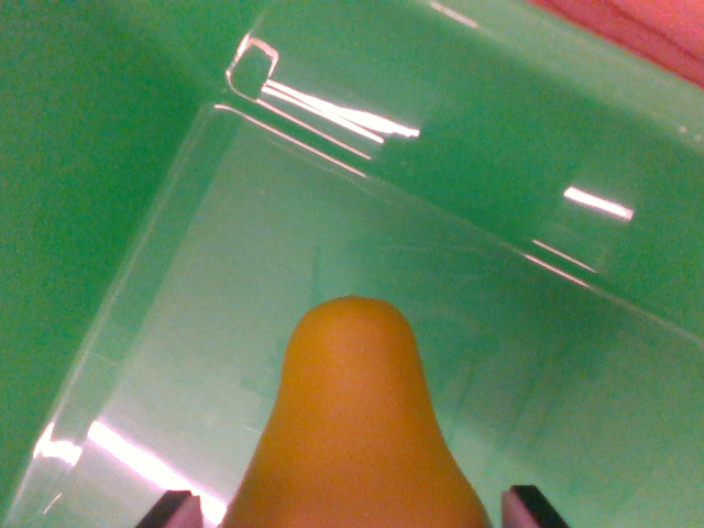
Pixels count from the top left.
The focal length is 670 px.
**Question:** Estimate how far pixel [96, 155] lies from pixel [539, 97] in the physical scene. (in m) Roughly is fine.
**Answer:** The segment joining pixel [539, 97] and pixel [96, 155] has a length of 0.14 m.

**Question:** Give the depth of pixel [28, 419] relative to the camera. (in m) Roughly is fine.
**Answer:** The distance from the camera to pixel [28, 419] is 0.26 m.

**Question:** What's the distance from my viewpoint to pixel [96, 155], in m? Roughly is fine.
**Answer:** Pixel [96, 155] has a depth from the camera of 0.22 m.

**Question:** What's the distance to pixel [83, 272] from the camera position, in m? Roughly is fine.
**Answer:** The z-distance from the camera to pixel [83, 272] is 0.25 m.

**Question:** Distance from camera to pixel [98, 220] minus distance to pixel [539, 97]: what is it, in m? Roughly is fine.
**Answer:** Seen from the camera, pixel [98, 220] lies further off than pixel [539, 97] by about 0.09 m.

